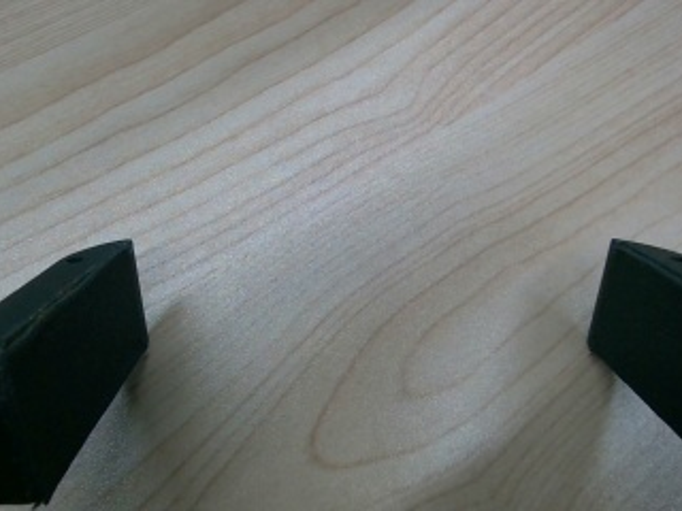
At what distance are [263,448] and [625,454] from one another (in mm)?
54

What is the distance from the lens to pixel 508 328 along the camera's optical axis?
0.08m

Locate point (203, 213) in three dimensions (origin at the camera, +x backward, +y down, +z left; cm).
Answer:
(-8.3, -0.8, 2.5)

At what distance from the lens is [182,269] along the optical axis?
7.9 centimetres

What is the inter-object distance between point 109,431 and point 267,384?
24mm

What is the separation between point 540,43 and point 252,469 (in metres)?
0.10

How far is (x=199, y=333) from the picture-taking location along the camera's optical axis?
2.92 inches

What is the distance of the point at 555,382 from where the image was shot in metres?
0.07

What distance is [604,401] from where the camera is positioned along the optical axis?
7.2 centimetres

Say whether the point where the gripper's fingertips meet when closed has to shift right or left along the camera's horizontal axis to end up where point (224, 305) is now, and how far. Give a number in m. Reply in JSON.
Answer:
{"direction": "left", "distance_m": 0.026}

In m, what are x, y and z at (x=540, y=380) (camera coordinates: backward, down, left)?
(-0.073, 0.020, -0.031)

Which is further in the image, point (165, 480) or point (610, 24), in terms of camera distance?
point (610, 24)

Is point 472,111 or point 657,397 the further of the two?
point 472,111

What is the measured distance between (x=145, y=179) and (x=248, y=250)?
0.082 feet

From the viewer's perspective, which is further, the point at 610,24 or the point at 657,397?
the point at 610,24

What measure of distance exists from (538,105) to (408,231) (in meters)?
0.04

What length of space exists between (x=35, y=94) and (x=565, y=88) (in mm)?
111

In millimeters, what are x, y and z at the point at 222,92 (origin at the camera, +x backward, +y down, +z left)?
(-95, -34, 25)

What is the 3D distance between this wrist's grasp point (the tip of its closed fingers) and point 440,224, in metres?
0.04

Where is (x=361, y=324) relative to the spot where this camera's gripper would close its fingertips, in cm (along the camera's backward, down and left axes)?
(3.8, 0.4, 0.3)

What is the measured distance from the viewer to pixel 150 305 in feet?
0.25

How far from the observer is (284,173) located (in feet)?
0.29

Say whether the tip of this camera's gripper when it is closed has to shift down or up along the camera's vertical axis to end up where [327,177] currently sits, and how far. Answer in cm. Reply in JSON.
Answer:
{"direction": "up", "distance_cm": 2.2}

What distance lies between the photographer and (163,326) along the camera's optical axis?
0.244 feet

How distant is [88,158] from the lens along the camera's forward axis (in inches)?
3.44
